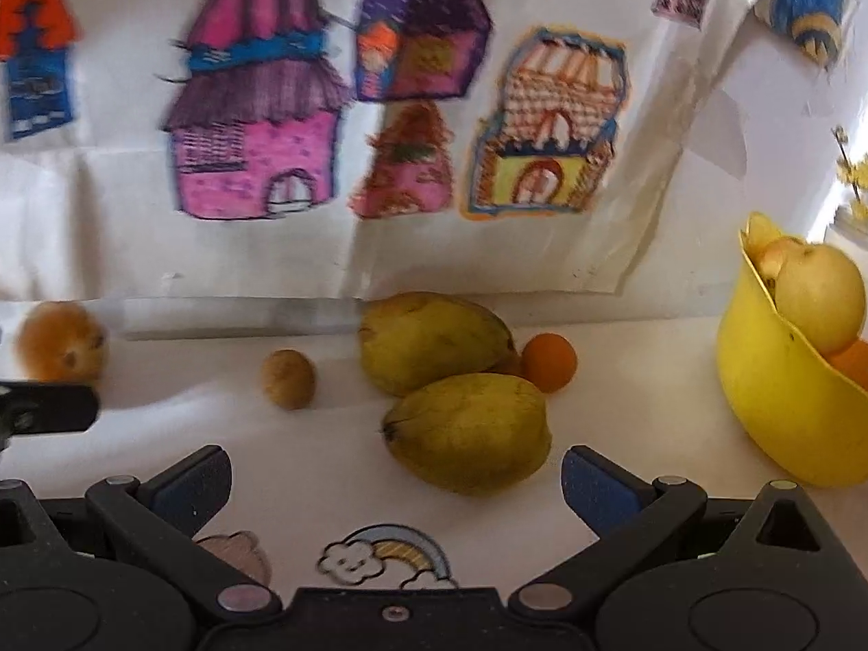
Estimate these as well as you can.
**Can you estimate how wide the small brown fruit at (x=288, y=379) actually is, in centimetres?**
2.6 centimetres.

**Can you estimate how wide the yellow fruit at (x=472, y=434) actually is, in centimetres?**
6.6 centimetres.

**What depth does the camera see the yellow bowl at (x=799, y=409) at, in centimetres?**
21.8 centimetres.

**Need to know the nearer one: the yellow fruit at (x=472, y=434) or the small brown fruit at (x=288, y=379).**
The yellow fruit.

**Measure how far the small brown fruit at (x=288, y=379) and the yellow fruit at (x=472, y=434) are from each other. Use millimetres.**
90 millimetres.

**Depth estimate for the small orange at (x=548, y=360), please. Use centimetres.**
27.4 centimetres.

